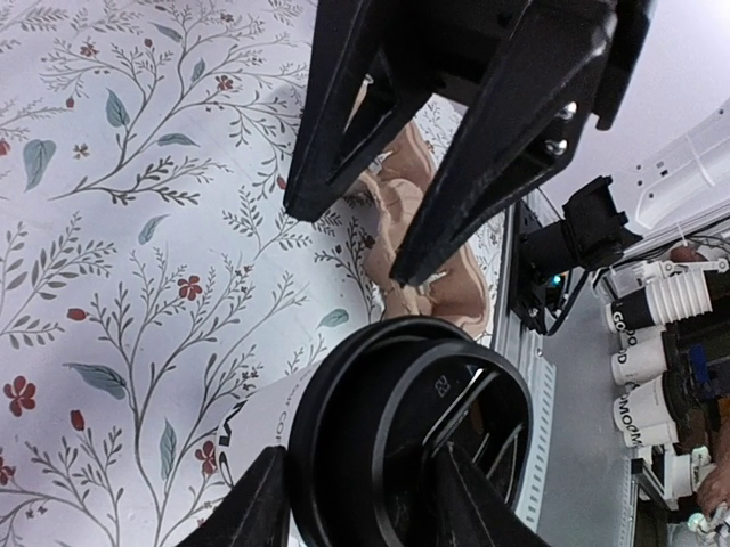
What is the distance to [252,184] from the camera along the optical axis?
24.3 centimetres

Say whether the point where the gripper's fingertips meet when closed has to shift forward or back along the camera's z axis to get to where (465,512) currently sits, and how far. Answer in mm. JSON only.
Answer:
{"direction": "back", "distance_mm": 26}

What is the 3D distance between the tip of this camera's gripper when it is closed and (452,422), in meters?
0.027

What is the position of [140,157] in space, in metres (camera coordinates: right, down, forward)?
(-0.129, -0.064, 0.196)

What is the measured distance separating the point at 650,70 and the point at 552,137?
0.548 meters

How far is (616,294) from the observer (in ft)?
2.432

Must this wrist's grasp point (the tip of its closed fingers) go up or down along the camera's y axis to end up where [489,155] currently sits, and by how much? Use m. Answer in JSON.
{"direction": "up", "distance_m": 0.077}

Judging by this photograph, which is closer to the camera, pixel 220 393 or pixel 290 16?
pixel 220 393

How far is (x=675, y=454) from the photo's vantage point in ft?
2.260

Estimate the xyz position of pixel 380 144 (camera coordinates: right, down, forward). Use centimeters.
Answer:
(0.7, -4.5, 13.7)

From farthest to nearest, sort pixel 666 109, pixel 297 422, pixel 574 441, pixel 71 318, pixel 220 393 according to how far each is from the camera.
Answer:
1. pixel 666 109
2. pixel 574 441
3. pixel 220 393
4. pixel 71 318
5. pixel 297 422

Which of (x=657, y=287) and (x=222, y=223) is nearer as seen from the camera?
(x=222, y=223)

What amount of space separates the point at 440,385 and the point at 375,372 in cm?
2.0

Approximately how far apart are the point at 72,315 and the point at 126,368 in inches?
1.44

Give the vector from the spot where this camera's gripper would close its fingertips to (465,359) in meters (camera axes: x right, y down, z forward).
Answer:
(0.029, -0.025, 0.013)

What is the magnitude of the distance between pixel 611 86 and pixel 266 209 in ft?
0.669

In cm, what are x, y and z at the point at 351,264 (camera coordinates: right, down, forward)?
(-0.7, -0.2, 27.3)

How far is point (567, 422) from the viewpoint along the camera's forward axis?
0.405 metres

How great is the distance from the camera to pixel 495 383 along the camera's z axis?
11.3 cm

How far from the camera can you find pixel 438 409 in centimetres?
10.0

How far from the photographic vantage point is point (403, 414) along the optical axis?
0.094m

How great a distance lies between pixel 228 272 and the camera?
0.211 metres

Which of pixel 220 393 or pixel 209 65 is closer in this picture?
pixel 220 393

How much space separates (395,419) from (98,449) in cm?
13.9

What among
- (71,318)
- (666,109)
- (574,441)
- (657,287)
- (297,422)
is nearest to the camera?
(297,422)

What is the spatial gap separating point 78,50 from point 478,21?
25.2 centimetres

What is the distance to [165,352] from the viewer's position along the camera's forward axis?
17.2cm
